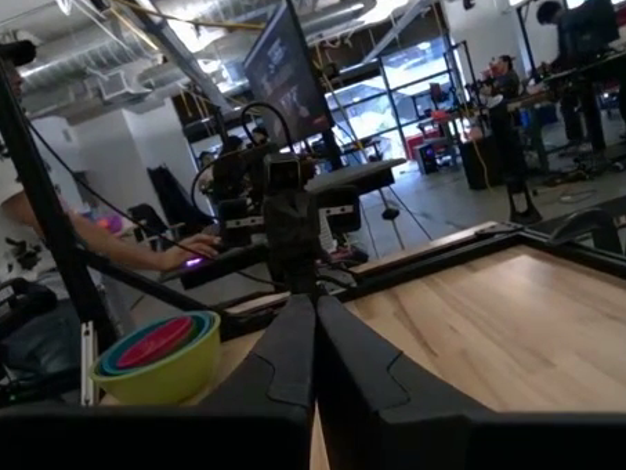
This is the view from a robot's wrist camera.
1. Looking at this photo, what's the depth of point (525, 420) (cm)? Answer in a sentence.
The camera sees point (525, 420) at a depth of 3.7 centimeters.
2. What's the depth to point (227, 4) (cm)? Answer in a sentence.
The camera is separated from point (227, 4) by 443.9 centimeters.
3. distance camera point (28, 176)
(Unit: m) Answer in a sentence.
Relative to the camera, point (28, 176) sits at a depth of 0.682 meters.
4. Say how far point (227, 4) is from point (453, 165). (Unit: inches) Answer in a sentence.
The estimated distance from point (453, 165) to point (227, 4) is 124.4 inches.
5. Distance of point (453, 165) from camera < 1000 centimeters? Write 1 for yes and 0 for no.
1
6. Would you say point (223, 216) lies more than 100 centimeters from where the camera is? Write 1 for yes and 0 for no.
0
